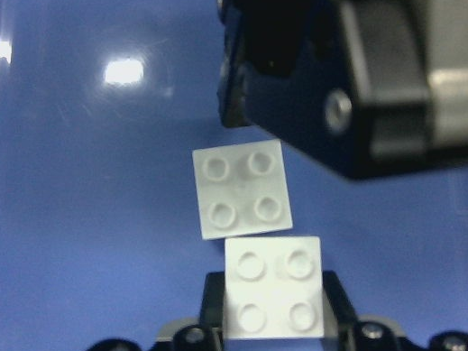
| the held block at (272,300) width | 1.2 inches |
